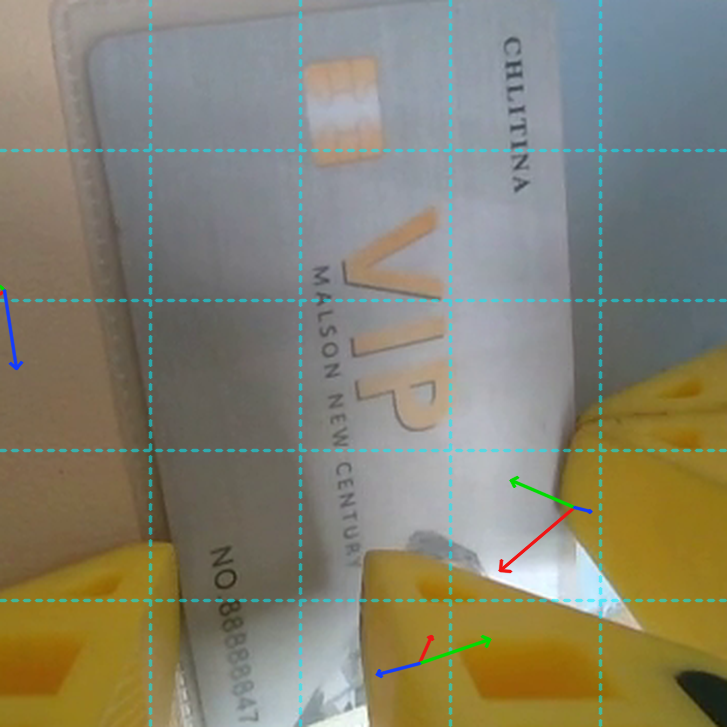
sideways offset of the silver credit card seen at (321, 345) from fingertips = 0.006 m to the right
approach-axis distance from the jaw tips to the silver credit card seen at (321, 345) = 0.013 m
